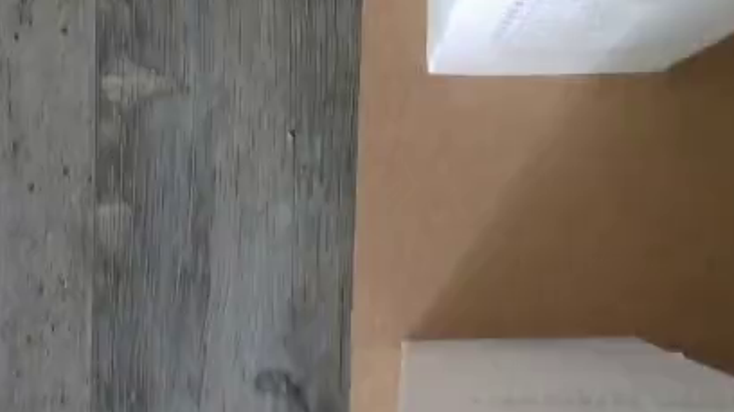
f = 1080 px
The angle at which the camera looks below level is 89 degrees.
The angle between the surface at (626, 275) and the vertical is 87 degrees.
